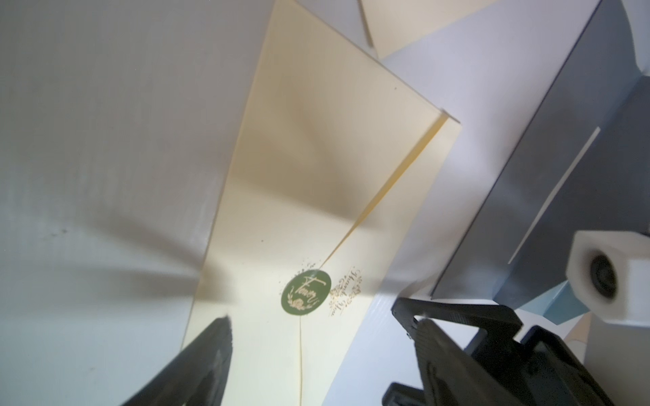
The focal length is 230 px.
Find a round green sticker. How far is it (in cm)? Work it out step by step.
Location: (305, 292)
Edges: (286, 311), (325, 272)
Size in pixels = √((325 - 286)² + (311 - 272)²) = 55 px
True size ≈ 3.0 cm
Distance from the camera = focal length · true size / size in pixels = 230 · 3.0 / 55 = 12.5 cm
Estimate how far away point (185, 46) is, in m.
0.07
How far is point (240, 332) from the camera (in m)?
0.12
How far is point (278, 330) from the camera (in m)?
0.13
